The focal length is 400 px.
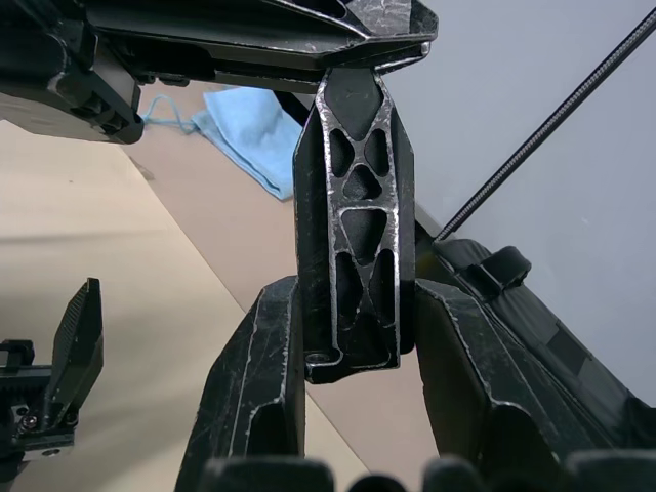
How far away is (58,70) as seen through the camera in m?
0.079

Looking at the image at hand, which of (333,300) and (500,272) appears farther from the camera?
(500,272)

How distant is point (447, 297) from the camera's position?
0.263 feet

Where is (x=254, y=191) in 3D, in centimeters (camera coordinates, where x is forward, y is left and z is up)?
(55.1, 9.8, 7.7)

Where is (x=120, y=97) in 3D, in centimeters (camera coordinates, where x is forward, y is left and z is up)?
(10.2, 5.3, 3.9)

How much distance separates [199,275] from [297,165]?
0.299 m

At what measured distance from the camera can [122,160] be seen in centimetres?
42.1

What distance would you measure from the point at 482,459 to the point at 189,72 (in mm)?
108

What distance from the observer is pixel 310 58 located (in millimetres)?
97

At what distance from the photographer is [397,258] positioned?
0.093m

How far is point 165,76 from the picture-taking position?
0.348 feet

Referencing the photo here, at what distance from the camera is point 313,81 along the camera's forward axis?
107 mm

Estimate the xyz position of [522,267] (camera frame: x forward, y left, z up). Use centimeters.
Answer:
(50.1, -24.8, -2.5)

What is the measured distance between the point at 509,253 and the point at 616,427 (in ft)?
0.698

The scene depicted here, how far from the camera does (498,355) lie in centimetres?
6.6

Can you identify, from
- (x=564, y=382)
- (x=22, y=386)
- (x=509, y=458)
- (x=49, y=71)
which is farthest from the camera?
(x=564, y=382)

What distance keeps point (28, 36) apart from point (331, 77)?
0.065m

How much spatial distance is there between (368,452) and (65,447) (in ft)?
0.757

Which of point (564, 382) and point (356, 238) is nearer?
point (356, 238)

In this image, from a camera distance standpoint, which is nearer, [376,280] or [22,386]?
[376,280]

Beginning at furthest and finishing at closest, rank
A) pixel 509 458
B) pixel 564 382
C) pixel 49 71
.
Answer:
pixel 564 382
pixel 49 71
pixel 509 458

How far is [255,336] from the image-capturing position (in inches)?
2.78

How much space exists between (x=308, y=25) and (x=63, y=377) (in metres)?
0.146
